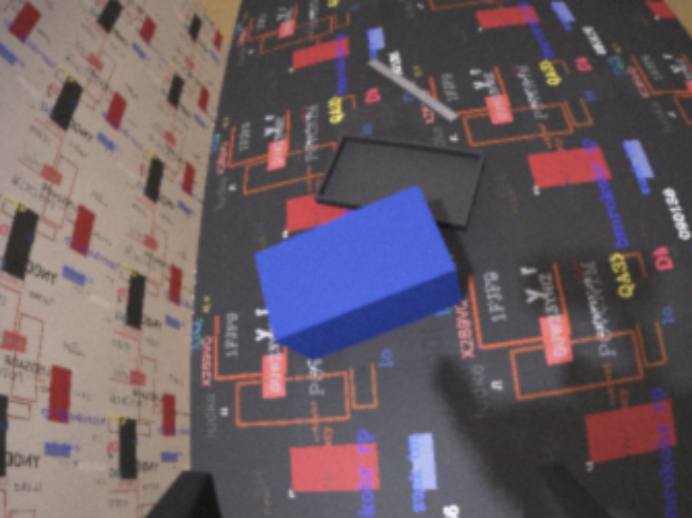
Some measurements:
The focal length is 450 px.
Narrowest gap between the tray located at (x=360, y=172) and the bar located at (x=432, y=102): 3.4 cm
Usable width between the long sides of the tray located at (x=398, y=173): 6.9 cm
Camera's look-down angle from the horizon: 61 degrees
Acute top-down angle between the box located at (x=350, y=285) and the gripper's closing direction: 17 degrees
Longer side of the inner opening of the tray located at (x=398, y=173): 13.4 cm
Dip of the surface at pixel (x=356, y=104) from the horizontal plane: 0 degrees
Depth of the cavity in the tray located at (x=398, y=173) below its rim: 0.9 cm
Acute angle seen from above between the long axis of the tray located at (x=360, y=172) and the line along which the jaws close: 20 degrees
